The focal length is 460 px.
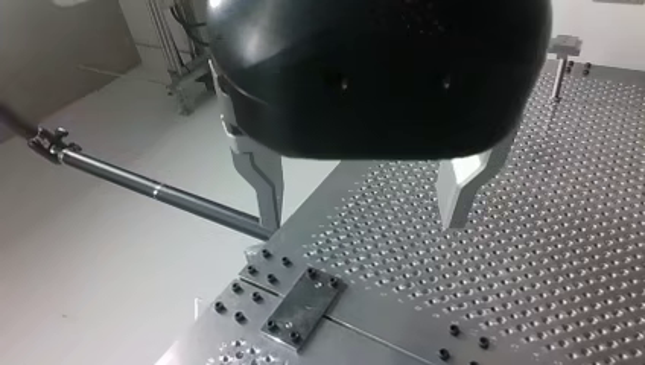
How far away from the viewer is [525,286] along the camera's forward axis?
50.9 centimetres

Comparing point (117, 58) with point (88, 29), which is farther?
point (117, 58)

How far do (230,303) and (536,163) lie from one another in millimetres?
468

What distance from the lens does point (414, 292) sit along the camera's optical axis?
0.517 metres

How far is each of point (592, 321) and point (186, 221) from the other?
156.8 cm

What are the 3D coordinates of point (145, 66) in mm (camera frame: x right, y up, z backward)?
(-1093, 783, -2780)

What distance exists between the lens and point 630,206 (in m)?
0.588

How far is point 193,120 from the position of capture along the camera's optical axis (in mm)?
2357

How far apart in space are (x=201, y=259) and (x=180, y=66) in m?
1.194

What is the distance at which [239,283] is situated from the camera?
550 millimetres

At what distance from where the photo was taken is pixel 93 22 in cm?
252.7

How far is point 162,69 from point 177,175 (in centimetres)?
100.2

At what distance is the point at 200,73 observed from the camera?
2.443 meters

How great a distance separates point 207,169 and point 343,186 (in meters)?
1.454

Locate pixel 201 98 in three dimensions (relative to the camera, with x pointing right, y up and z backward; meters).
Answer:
(-0.690, 0.541, -2.533)

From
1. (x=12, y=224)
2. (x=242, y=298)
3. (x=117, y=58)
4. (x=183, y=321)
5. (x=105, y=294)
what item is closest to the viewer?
(x=242, y=298)

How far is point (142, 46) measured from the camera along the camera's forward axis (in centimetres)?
267.9

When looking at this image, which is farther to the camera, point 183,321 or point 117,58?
point 117,58

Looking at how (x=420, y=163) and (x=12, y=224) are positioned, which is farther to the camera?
(x=12, y=224)

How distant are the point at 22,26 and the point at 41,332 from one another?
1.589 m

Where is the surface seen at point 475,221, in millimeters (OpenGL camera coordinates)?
(189, -31, -594)

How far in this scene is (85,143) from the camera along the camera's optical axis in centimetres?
227.8

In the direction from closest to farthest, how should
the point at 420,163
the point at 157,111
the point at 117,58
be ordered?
1. the point at 420,163
2. the point at 157,111
3. the point at 117,58
